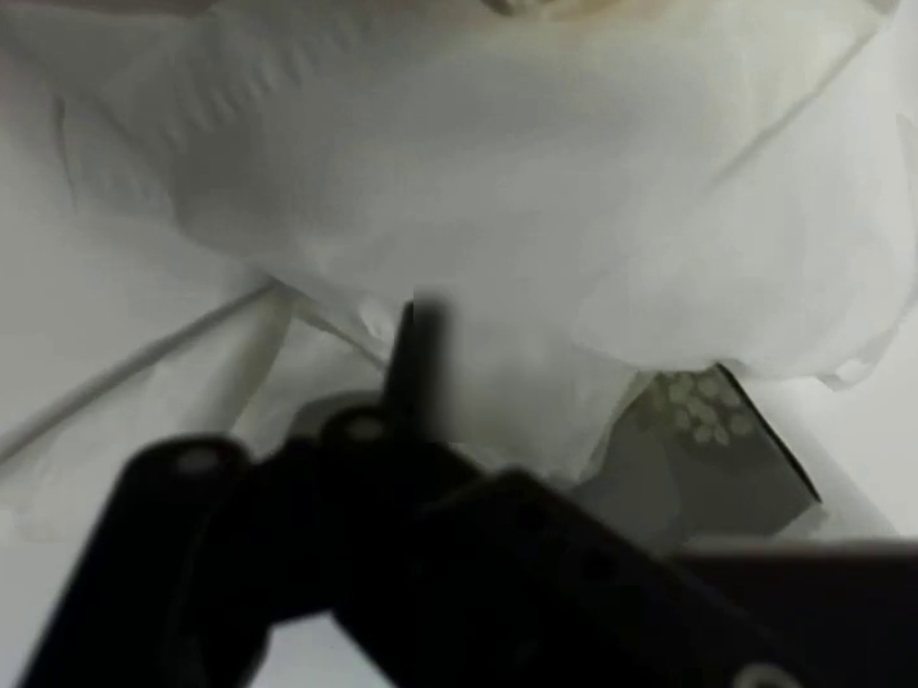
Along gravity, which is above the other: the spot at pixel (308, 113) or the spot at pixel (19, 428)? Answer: The spot at pixel (308, 113).
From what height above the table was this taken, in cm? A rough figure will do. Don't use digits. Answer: Twenty-six centimetres.
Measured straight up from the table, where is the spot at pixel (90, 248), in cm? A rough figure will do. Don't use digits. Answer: Zero centimetres.
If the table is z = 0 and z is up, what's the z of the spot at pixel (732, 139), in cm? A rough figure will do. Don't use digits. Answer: Seven centimetres.
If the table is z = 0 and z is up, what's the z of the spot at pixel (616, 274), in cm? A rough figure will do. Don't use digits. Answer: Six centimetres.
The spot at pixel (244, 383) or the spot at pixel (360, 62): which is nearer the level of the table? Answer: The spot at pixel (244, 383).
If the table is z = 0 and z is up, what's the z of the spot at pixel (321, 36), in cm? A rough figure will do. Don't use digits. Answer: Six centimetres.
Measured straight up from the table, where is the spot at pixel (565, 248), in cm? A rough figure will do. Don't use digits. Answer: Six centimetres.
